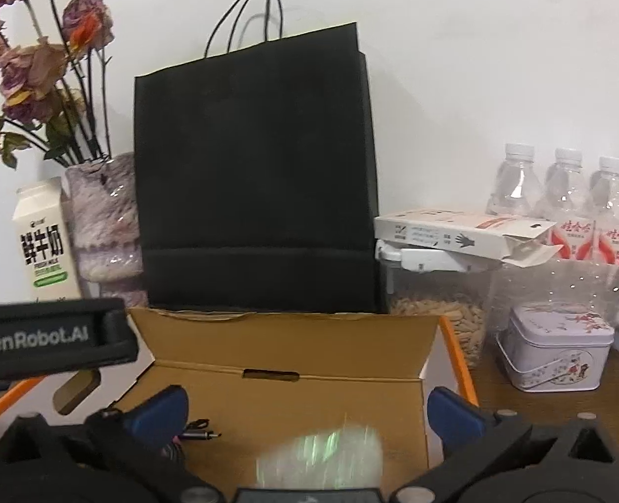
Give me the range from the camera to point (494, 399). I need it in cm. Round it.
I'd estimate 28 cm.
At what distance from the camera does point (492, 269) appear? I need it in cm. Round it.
Somewhere near 30 cm.
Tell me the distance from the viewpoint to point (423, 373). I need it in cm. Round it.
Around 32 cm.
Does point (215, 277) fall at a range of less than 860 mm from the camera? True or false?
true
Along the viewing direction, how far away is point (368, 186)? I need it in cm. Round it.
It's about 30 cm away.
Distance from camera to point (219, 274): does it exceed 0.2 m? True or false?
true
